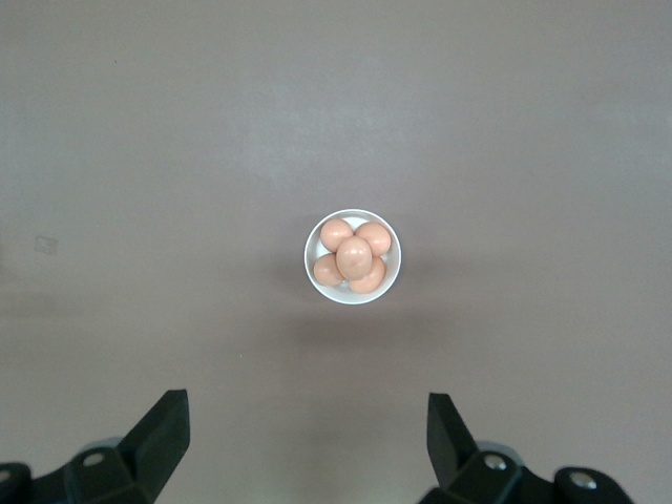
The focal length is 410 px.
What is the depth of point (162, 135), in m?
0.53
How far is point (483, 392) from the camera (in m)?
0.58
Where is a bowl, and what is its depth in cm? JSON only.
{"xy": [355, 217], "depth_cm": 52.8}
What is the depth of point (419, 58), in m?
0.51
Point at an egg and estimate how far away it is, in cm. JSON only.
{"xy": [353, 254], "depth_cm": 48.1}
